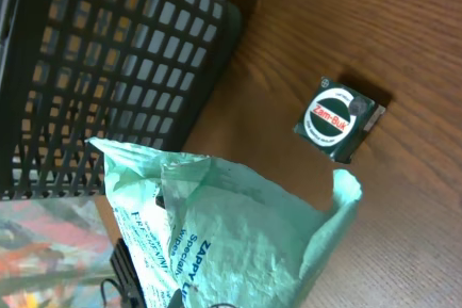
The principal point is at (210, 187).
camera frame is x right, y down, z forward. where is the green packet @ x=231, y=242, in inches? (0.2, 0.5, 3.0)
